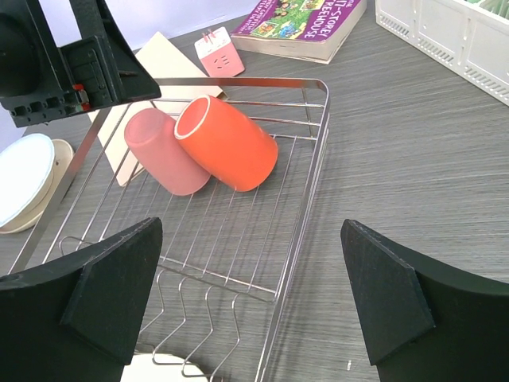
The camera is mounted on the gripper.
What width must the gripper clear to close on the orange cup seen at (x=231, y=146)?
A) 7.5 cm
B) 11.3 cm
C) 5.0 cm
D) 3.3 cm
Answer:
A) 7.5 cm
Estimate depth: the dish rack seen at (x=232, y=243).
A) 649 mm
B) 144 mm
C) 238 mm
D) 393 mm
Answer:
D) 393 mm
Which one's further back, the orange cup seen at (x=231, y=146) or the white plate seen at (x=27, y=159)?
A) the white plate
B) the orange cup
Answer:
A) the white plate
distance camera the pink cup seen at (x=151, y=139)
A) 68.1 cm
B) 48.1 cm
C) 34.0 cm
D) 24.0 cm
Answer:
C) 34.0 cm
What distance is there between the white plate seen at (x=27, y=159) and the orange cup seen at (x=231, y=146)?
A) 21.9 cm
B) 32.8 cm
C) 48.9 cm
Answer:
C) 48.9 cm
